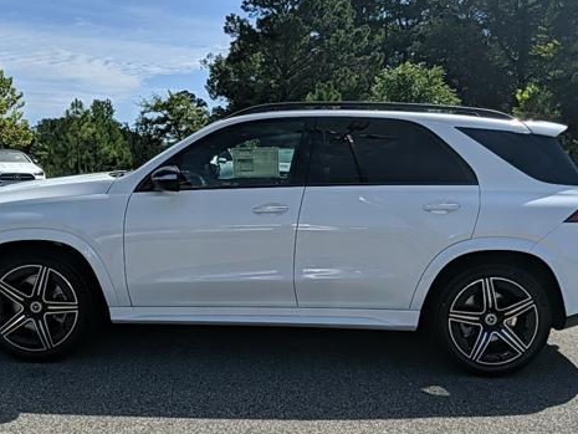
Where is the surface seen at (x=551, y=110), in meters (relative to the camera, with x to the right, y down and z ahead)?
(14.99, -6.10, 38.53)

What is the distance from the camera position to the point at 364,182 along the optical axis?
443 cm

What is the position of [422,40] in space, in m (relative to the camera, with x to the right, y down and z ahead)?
(11.68, -15.51, 59.06)

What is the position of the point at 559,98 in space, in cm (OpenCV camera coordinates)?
(1578, -687, 3929)

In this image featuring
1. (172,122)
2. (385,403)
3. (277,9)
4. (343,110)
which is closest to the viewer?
(385,403)

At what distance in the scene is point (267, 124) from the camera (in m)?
4.63

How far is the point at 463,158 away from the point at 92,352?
2970mm

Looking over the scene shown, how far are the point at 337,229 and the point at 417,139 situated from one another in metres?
0.86

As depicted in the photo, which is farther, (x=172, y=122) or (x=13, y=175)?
(x=172, y=122)

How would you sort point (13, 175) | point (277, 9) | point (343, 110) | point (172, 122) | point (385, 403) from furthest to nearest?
point (277, 9) > point (172, 122) > point (13, 175) > point (343, 110) > point (385, 403)

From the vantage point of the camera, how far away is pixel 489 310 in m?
4.38

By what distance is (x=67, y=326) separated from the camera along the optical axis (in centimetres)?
449

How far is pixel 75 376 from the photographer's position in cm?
433

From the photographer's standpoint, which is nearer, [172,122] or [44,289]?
[44,289]

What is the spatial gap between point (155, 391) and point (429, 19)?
63.8 metres

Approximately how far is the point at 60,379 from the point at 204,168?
5.55 feet

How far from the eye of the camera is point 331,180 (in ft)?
14.6

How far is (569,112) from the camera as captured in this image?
3887cm

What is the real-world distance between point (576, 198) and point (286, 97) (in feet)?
136

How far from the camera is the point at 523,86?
51.9m

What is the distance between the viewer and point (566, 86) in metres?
39.5

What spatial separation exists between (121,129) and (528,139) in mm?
37255

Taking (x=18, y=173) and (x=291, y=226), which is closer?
(x=291, y=226)
